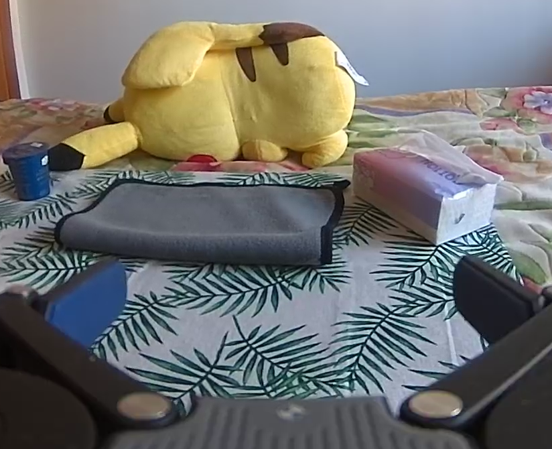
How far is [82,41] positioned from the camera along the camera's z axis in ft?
5.872

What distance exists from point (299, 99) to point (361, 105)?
0.945 ft

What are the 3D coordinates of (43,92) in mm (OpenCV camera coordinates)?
(-1012, -537, 1922)

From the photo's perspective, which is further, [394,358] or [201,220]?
[201,220]

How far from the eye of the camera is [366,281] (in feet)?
1.446

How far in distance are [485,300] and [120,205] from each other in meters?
0.531

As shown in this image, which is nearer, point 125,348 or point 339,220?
point 125,348

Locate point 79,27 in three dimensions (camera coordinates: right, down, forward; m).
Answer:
(-0.798, -0.758, 1.762)

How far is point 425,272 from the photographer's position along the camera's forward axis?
44.4cm

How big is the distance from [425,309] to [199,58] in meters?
0.529

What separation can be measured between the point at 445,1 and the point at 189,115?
1.214 m

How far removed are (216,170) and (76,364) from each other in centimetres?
67.0

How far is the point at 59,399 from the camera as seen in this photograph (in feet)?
0.200

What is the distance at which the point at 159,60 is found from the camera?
71.3 cm

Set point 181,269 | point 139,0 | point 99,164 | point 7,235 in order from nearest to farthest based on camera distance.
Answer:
point 181,269
point 7,235
point 99,164
point 139,0

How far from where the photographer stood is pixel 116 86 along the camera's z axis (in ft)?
6.106

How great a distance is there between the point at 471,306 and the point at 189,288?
0.356 meters

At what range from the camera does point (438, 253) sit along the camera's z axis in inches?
18.64

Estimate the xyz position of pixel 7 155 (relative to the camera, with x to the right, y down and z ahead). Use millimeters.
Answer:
(-360, -81, 592)

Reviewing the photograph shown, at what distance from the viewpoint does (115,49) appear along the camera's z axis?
1.788 metres

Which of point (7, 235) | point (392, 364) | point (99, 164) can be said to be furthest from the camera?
point (99, 164)

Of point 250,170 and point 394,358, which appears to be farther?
point 250,170

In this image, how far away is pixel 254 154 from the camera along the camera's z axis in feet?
2.536
